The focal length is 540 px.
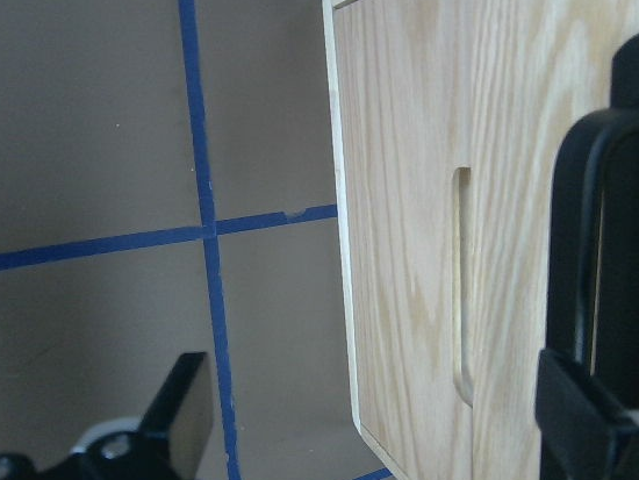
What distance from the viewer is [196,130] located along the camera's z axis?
35.4cm

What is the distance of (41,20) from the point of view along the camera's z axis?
30.9 cm

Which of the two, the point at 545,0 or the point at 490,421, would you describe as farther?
the point at 490,421

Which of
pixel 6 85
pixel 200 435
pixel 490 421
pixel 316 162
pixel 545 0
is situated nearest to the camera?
pixel 200 435

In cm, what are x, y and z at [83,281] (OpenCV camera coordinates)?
(-14.9, 2.6, 34.7)

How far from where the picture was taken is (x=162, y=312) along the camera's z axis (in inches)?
14.59

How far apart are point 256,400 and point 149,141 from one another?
20.4 centimetres

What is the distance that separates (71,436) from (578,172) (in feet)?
1.159

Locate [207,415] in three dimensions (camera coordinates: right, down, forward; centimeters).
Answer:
(-2.9, 4.5, 14.2)

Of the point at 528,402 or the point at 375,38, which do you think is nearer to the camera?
the point at 528,402

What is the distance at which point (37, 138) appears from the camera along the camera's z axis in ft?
1.052

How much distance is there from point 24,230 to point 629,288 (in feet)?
1.042

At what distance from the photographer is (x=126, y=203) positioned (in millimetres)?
347

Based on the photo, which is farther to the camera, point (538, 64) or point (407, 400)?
point (407, 400)

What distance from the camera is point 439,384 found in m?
0.307

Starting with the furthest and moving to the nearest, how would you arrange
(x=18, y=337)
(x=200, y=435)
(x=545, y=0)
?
1. (x=18, y=337)
2. (x=545, y=0)
3. (x=200, y=435)

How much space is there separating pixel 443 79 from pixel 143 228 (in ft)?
0.689

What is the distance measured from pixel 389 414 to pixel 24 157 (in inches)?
11.15

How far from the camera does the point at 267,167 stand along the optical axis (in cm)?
37.7

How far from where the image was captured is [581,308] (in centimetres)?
15.5

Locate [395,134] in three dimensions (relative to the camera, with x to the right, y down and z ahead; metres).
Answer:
(0.043, -0.060, 0.306)

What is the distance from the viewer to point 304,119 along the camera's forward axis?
1.245ft

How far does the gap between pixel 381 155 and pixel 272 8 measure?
0.410 feet
